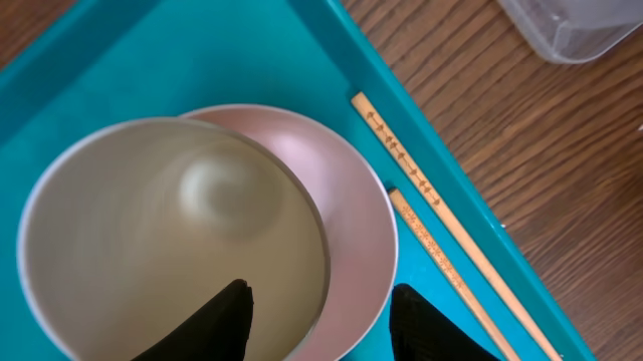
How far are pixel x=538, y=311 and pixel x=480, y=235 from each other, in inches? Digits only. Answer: 2.6
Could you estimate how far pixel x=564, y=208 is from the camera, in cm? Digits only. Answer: 19.2
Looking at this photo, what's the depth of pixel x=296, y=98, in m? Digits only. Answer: 0.163
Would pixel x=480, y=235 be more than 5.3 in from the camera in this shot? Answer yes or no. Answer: Yes
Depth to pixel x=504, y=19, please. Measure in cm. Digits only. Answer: 16.6
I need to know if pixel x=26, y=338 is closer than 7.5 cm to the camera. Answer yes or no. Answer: No
